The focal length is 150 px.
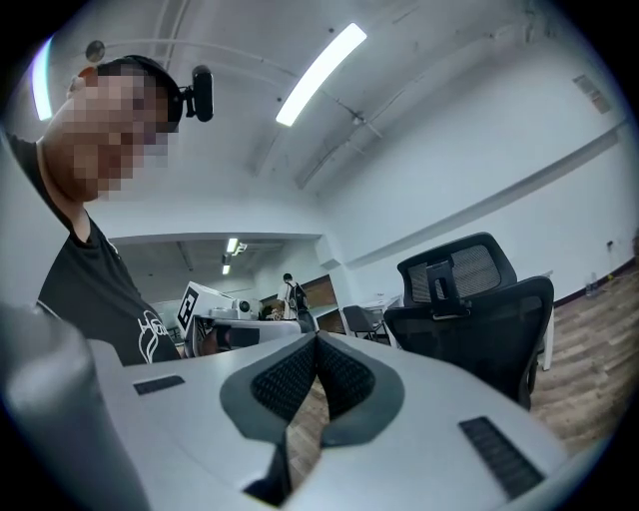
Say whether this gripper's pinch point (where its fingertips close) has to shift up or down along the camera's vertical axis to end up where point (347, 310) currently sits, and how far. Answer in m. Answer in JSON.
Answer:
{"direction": "down", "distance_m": 0.724}

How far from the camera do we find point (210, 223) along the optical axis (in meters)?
1.72

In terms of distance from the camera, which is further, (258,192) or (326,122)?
(258,192)

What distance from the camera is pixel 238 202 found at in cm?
201.2

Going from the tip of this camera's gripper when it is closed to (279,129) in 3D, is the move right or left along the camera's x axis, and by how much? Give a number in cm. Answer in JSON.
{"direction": "left", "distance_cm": 54.9}

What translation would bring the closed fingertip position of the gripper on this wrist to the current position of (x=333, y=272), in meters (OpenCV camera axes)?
(0.264, 0.280, 2.704)

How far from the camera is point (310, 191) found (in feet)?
9.52

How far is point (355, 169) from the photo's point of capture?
7.383 ft

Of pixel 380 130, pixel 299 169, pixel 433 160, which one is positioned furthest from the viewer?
pixel 299 169

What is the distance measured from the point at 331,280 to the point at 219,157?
9.398 feet

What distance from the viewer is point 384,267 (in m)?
2.15

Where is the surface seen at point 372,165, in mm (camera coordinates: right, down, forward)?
(797, -1369, 2024)

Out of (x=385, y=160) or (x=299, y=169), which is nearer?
(x=385, y=160)

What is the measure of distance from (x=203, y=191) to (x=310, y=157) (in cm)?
176.7

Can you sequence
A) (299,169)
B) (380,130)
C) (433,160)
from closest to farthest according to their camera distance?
1. (433,160)
2. (380,130)
3. (299,169)

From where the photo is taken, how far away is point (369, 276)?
2.36 m

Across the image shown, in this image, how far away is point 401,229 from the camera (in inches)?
71.98

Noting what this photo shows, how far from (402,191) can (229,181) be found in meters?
2.52

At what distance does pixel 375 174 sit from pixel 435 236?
1.21 metres

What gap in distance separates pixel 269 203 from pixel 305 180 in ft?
2.68

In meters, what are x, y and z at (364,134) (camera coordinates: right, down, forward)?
(0.665, -1.808, 1.849)

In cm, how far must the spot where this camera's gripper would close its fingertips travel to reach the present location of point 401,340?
54.0

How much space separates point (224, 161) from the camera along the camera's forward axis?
191.1 cm

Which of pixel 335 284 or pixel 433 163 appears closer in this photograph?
pixel 433 163

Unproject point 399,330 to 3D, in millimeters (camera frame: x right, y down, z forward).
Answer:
(283, 269, 469)

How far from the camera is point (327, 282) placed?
3070 mm

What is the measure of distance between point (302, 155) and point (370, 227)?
1636 mm
